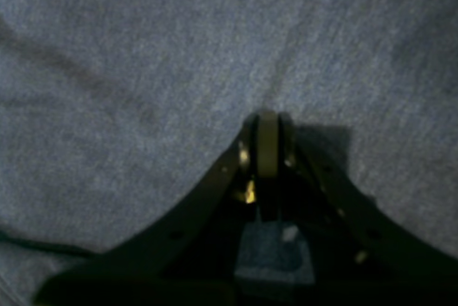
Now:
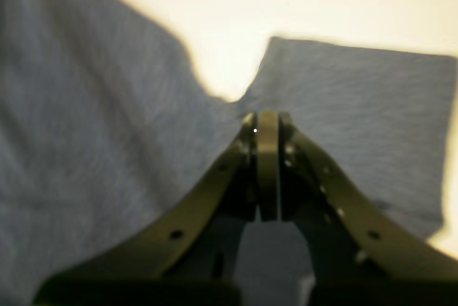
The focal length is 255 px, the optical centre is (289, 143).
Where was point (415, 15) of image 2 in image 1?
out of view
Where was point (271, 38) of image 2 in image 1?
out of view
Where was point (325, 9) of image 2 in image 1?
out of view
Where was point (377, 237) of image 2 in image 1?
on the gripper
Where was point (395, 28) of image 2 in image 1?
out of view
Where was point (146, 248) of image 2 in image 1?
on the gripper
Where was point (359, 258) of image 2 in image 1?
on the gripper
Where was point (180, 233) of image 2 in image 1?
on the gripper
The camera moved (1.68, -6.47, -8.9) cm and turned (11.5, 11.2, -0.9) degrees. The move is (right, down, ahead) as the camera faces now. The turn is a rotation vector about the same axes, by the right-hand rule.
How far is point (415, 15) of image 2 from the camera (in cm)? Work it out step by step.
In image 1: out of view, so can't triangulate
Estimated depth ≈ 20.6 cm
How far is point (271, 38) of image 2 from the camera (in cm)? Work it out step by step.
In image 1: out of view, so can't triangulate
Estimated depth ≈ 20.9 cm
